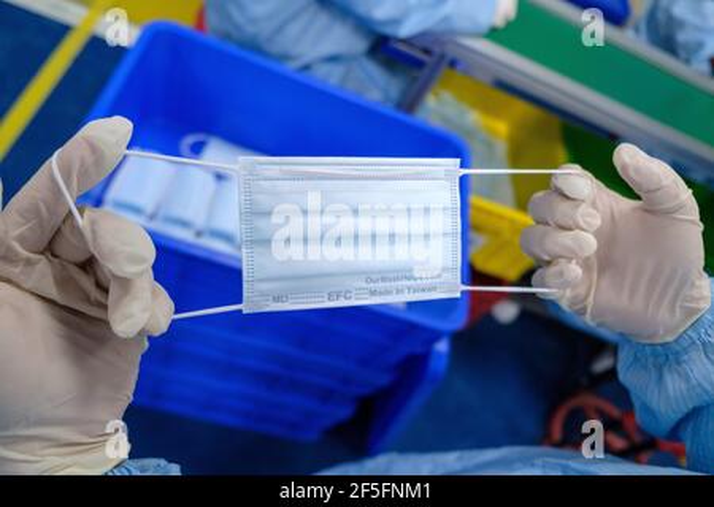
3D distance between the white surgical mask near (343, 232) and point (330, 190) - 3.1 centimeters
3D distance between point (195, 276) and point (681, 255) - 42.9 centimeters
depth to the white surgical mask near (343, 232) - 72.8 centimeters
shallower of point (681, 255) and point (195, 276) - point (681, 255)
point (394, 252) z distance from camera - 73.6 centimeters
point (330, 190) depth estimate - 71.6 centimeters
